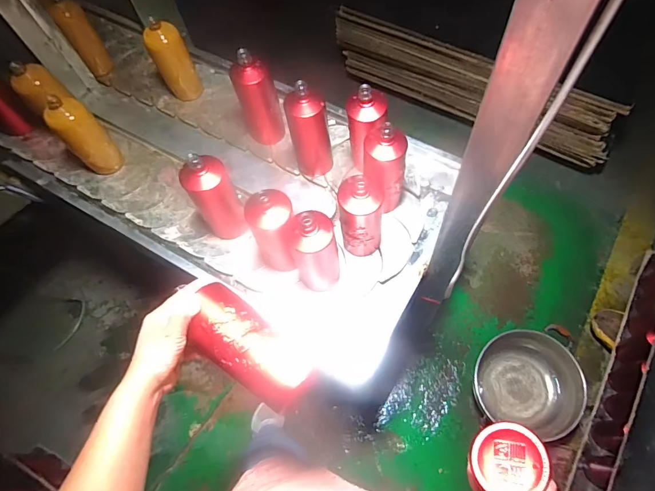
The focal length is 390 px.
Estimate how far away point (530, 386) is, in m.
1.21
